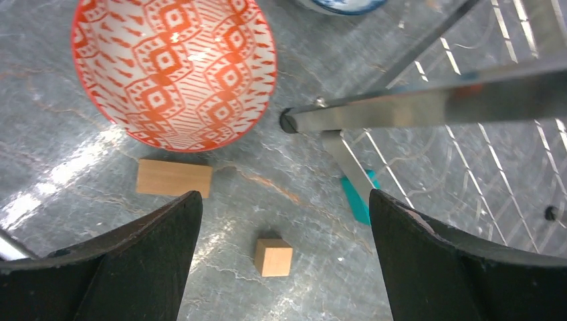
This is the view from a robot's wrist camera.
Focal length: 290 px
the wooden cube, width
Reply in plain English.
That'd be about 3.3 centimetres.
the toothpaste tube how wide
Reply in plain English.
I don't see any toothpaste tube in this image.
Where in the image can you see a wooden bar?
(174, 178)
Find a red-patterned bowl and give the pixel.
(174, 67)
